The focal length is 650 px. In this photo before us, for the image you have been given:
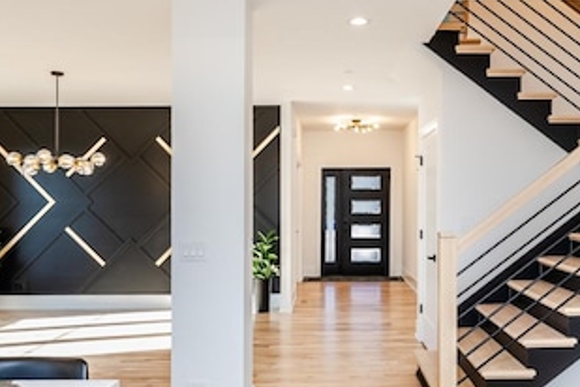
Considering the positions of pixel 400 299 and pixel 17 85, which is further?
pixel 400 299

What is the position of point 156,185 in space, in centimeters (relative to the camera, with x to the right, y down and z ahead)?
(-180, -12, 851)

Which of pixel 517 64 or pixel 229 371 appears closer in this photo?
pixel 229 371

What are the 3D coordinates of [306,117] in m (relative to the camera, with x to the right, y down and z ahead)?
(0.23, -1.15, 9.74)

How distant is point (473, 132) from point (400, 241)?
6.11 meters

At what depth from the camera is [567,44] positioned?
6145 mm

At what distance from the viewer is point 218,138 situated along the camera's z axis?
381 centimetres

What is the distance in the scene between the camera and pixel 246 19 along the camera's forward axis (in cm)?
385

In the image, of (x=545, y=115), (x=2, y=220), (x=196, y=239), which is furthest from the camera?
(x=2, y=220)

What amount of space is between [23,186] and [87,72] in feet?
9.60

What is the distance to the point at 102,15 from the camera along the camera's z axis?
4.24 m

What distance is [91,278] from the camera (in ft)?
27.8

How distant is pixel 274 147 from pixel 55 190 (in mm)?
3010

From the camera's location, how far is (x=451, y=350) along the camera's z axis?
399 cm

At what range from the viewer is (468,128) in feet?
18.3

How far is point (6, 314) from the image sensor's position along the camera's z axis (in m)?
7.97

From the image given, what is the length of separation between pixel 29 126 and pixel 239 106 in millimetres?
5552

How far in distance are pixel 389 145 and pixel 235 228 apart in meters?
8.00

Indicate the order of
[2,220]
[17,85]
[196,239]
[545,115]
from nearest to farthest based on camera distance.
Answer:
[196,239], [545,115], [17,85], [2,220]

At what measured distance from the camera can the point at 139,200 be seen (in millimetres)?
8522

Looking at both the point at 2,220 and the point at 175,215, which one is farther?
the point at 2,220

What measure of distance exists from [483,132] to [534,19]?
141 cm

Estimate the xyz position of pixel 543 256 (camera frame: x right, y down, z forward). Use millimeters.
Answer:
(2050, 504, 5593)
